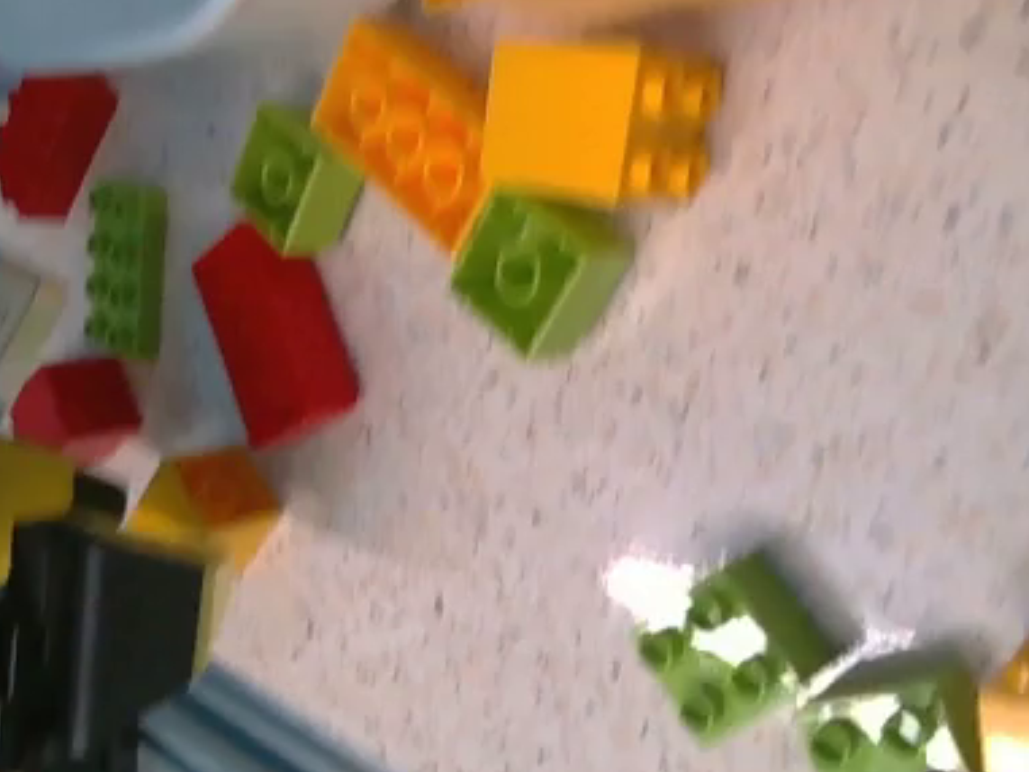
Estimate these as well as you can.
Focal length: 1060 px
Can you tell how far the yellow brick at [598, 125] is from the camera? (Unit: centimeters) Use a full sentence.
The yellow brick at [598, 125] appears at a camera distance of 22.1 cm.
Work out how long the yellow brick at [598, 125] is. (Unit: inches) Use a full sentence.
Taking its longest dimension, the yellow brick at [598, 125] measures about 1.9 in.
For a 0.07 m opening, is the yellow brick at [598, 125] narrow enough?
Yep.
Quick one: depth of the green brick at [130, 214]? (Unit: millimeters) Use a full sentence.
The camera sees the green brick at [130, 214] at a depth of 372 mm.
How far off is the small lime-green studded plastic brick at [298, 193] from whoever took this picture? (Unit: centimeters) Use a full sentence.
Relative to the camera, the small lime-green studded plastic brick at [298, 193] sits at a depth of 30.3 cm.
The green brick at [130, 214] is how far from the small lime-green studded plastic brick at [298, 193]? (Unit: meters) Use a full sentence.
The direct distance between the small lime-green studded plastic brick at [298, 193] and the green brick at [130, 214] works out to 0.098 m.
